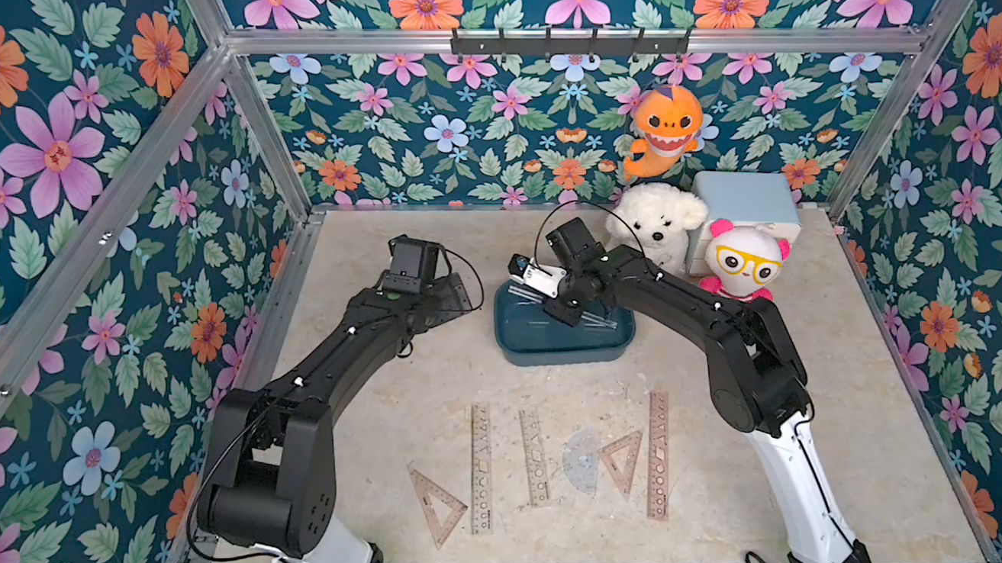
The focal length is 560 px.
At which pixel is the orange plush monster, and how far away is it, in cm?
(669, 119), 98.6 cm
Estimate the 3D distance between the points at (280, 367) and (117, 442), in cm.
26.4
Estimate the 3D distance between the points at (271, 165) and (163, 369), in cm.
46.5
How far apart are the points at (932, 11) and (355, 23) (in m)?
0.959
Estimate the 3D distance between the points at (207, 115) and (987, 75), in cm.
125.2
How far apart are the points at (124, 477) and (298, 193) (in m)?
0.632
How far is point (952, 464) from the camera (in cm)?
92.6
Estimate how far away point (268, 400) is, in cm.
47.9
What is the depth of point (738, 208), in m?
1.002
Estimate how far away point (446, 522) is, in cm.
82.4
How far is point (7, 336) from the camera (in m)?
0.574
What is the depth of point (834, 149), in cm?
115.4
